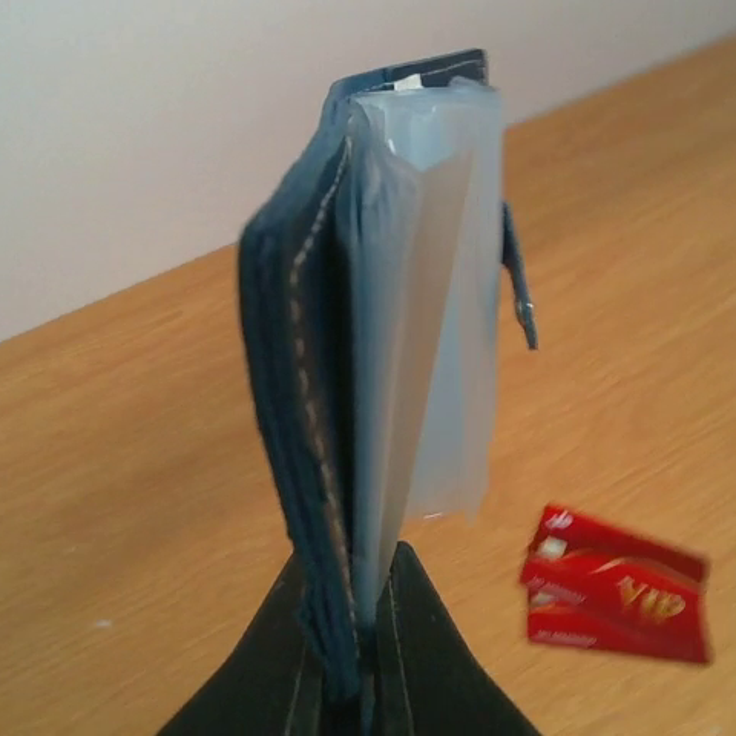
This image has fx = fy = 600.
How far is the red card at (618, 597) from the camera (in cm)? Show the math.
Physical span ≈ 6.6 cm
Edge pixels: (611, 652), (627, 530)
Span in pixels = sqrt((627 - 611)^2 + (652 - 530)^2) = 123 px
Distance = focal length * physical span / span in pixels = 600 * 6.6 / 123 = 32.2 cm
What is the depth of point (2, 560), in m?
0.38
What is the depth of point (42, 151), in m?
0.46
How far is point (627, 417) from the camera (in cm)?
37.8
